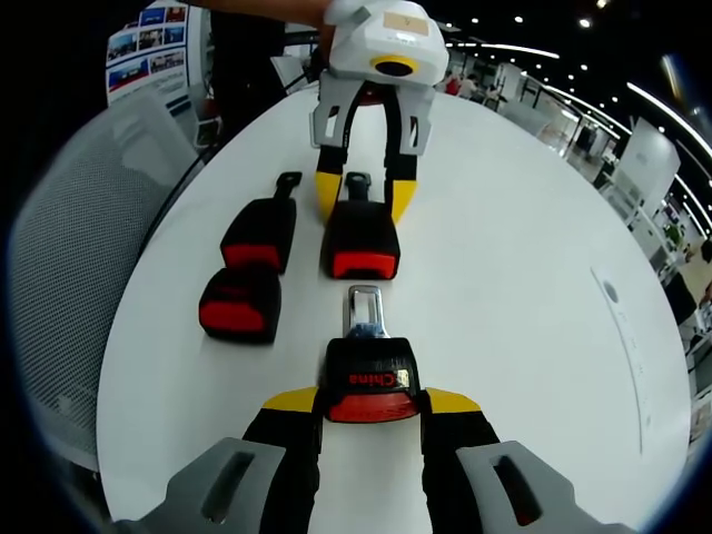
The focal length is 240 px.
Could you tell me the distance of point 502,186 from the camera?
1.045 feet

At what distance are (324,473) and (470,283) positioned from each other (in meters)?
0.181

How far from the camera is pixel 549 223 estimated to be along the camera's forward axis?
0.278m

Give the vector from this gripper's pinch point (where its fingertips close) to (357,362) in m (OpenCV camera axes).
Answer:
(-0.007, -0.017, -0.011)

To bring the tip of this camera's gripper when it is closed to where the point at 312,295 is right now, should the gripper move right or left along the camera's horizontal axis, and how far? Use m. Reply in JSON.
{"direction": "left", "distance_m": 0.042}

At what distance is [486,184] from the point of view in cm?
31.3

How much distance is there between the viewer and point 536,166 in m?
0.452

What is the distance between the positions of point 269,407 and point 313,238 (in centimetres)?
15.2

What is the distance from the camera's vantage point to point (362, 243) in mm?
163

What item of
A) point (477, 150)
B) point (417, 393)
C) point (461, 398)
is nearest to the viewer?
point (461, 398)

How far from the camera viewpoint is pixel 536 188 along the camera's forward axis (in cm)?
35.2

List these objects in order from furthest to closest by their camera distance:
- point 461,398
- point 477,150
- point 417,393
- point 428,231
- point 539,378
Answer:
1. point 477,150
2. point 428,231
3. point 539,378
4. point 417,393
5. point 461,398

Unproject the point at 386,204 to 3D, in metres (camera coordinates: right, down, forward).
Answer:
(0.021, -0.064, 0.206)

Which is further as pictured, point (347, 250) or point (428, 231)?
point (428, 231)

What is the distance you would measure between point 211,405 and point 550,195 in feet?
1.938

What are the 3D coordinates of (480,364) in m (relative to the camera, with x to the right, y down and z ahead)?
(0.083, 0.064, 0.146)

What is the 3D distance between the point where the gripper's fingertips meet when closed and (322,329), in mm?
49

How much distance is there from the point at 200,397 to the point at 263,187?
231mm

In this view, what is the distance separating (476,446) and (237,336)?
0.139m

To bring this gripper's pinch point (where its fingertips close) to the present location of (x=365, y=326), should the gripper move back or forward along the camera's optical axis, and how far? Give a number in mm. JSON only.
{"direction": "forward", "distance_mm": 23}

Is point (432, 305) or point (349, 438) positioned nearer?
point (349, 438)

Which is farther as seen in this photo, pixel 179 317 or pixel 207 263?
pixel 207 263

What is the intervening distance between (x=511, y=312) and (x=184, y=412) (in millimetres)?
265

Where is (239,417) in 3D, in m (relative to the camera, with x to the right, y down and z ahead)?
(-0.076, 0.088, 0.111)

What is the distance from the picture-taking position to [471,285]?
0.188 meters

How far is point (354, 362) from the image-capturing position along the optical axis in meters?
0.115

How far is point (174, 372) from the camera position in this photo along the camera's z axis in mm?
118
